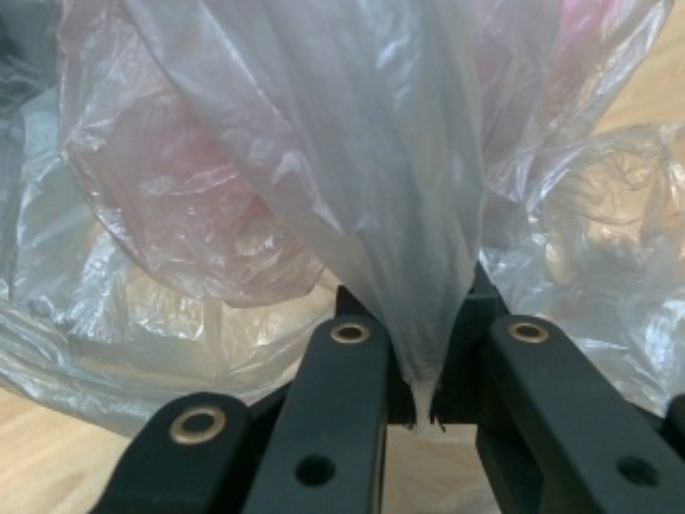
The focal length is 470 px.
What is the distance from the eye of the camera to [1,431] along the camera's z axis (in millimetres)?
238

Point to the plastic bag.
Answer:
[424, 247]

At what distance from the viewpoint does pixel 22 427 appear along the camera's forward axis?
0.237 m

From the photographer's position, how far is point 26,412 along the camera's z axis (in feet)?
0.798

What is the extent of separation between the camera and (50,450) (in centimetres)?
22.6
